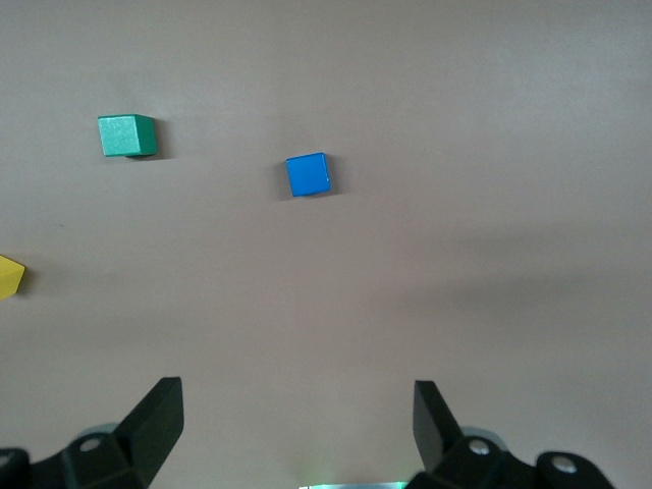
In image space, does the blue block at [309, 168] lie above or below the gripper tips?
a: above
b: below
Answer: a
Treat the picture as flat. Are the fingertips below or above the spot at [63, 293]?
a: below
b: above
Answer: a
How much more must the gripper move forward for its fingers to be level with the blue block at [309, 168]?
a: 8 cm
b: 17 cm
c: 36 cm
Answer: c
